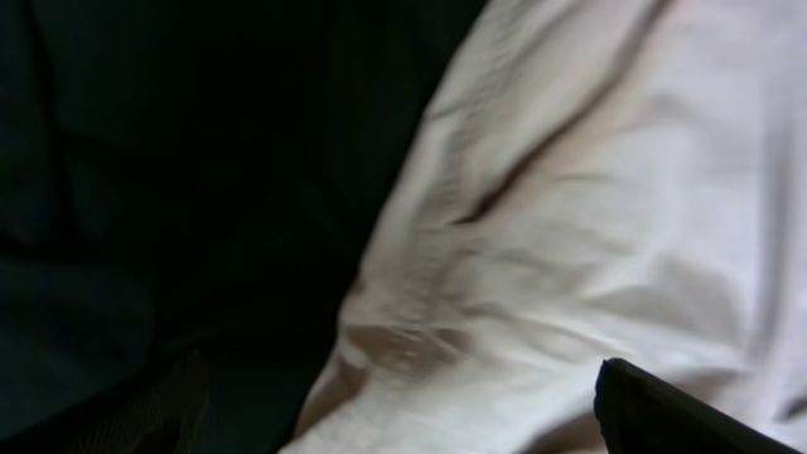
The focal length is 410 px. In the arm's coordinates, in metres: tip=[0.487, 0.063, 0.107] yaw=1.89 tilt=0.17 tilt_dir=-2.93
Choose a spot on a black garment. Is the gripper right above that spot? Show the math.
Black garment: at (208, 117)
Going straight down, the gripper lands at: (399, 235)
Offset right in the picture ≈ -0.079 m
Offset up in the picture ≈ 0.055 m
Picture right, in the arm's axes = (cos(yaw), sin(yaw)) = (cos(1.89), sin(1.89)) = (-0.314, 0.949)
Picture up, in the arm's axes = (-sin(yaw), cos(yaw)) = (-0.949, -0.314)
Move = offset right × picture right + offset up × picture up = -0.079 × (-0.314, 0.949) + 0.055 × (-0.949, -0.314) = (-0.027, -0.092) m
Goal = tip + move = (0.487, 0.063) + (-0.027, -0.092) = (0.460, -0.029) m
Length of the move = √((-0.027)² + (-0.092)²) = 0.096 m
Lined up (within 0.02 m)? 0.096 ≥ 0.02, so no
